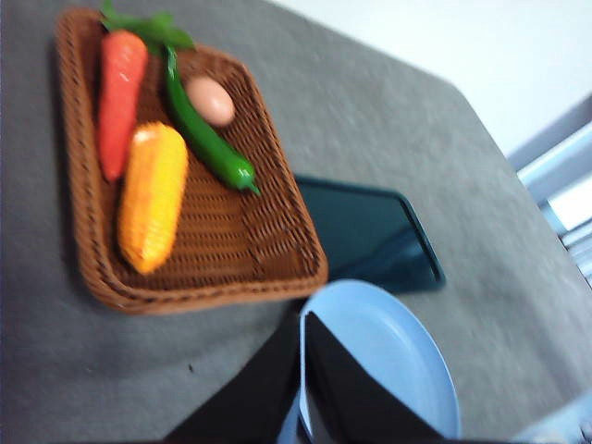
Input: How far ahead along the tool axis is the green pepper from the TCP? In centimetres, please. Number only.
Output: 31
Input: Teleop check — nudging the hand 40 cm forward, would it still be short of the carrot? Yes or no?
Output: No
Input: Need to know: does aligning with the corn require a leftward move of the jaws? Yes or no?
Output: Yes
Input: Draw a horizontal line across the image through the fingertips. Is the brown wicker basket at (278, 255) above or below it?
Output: Above
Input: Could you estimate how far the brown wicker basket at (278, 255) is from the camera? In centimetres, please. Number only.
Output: 39
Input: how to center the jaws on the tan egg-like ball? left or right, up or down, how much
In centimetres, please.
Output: left by 10, up by 4
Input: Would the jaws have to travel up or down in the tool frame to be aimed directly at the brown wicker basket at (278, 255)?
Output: down
